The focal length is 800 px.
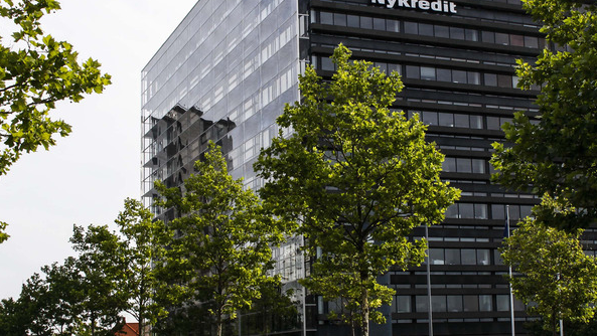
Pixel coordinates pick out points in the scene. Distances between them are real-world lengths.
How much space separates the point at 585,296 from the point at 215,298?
17.2 metres

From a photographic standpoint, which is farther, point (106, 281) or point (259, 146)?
point (259, 146)

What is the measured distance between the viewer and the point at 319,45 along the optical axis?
64913 mm

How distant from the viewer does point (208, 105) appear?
7869 cm

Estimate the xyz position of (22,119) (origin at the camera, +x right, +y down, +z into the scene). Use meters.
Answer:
(-4.00, -0.70, 12.22)

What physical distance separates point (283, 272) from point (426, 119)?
18508 millimetres

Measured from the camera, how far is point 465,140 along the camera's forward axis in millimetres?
69788

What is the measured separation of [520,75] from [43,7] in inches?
334

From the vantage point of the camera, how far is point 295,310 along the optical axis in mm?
43069

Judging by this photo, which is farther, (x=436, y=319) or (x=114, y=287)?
(x=436, y=319)

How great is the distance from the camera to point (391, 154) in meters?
24.5

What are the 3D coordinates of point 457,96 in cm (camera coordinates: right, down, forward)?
(1419, -645, 7084)

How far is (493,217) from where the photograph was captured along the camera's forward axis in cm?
6966

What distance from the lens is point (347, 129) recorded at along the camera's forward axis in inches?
984

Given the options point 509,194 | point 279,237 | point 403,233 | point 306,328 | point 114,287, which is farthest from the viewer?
point 509,194

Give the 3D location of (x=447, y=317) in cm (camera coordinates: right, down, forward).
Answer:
(1248, 1255, 6595)

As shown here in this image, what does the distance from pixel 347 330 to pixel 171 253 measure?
26246 millimetres

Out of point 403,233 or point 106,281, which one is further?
point 106,281

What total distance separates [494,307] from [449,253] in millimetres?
6226

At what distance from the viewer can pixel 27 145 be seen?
12619mm

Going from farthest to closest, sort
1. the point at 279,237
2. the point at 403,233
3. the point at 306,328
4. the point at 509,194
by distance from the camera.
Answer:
the point at 509,194
the point at 306,328
the point at 279,237
the point at 403,233

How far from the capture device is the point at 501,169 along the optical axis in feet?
44.0

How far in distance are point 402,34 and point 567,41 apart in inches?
2205
